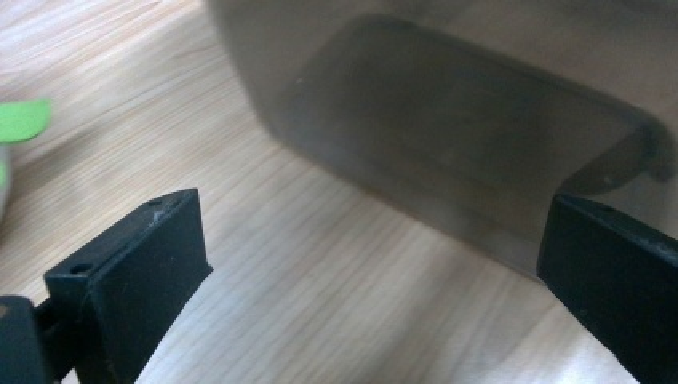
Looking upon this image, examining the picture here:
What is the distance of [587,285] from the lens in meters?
0.075

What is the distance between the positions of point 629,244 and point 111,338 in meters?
0.096

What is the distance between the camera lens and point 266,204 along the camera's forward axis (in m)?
0.160

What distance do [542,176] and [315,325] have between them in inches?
4.99

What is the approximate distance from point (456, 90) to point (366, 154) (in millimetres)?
68

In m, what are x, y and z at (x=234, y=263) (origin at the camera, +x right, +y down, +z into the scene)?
(-0.044, 0.030, 0.146)

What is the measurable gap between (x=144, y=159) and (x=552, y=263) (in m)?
0.177

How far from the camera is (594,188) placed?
0.164 meters

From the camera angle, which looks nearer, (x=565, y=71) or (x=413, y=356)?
(x=413, y=356)

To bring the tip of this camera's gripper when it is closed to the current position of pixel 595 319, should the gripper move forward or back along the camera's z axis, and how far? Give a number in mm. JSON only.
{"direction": "back", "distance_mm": 39}

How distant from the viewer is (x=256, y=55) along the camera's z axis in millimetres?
211

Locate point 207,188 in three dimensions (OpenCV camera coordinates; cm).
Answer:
(-6.3, -0.2, 16.5)

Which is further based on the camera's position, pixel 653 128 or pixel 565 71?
pixel 565 71

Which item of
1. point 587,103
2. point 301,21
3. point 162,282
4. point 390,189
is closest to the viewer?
point 162,282

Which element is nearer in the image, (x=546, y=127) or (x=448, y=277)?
(x=448, y=277)

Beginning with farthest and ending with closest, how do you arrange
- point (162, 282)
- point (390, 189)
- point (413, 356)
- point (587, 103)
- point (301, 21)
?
point (301, 21) > point (587, 103) > point (390, 189) > point (413, 356) > point (162, 282)

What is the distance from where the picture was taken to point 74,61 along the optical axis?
0.209m

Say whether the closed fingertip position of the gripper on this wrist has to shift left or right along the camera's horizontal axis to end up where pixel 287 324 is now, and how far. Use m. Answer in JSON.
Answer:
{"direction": "left", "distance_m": 0.030}

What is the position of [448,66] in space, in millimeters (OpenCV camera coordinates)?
(65, -74, 204)

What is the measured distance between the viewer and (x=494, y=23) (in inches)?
8.85

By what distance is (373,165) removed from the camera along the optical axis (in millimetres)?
170

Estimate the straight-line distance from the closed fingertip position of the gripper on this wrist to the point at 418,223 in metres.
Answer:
0.049

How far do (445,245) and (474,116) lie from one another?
0.078 m

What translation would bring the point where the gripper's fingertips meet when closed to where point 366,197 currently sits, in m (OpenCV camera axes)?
(0.003, -0.005, 0.048)

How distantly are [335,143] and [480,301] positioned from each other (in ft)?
0.322

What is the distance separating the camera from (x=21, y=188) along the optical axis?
16.5 centimetres

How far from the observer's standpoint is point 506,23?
8.85 inches
